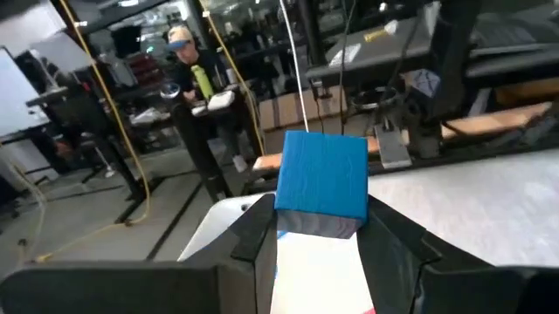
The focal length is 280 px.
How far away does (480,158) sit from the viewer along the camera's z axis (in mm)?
492

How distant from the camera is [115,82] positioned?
308.4 cm

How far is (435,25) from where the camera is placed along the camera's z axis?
0.40 metres

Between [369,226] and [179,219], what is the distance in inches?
95.38

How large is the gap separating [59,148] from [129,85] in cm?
119.2

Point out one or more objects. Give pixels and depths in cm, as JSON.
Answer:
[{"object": "blue block", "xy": [322, 182], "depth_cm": 9.6}]

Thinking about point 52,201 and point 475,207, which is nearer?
point 475,207

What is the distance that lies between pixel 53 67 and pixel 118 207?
1.76 meters

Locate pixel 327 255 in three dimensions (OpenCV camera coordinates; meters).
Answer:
(0.064, 0.136, 0.402)

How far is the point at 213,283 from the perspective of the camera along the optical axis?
4.3 cm

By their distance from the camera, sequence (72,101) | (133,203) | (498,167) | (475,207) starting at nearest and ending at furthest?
(475,207) → (498,167) → (72,101) → (133,203)

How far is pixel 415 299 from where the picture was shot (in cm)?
6.1

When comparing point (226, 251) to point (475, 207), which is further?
point (475, 207)

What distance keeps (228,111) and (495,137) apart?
5.269 feet

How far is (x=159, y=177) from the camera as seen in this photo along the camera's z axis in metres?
3.23

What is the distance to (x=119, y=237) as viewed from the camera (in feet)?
7.67

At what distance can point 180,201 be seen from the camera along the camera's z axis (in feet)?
8.37

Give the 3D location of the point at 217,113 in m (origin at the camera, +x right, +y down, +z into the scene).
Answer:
(-0.435, -0.311, 1.898)
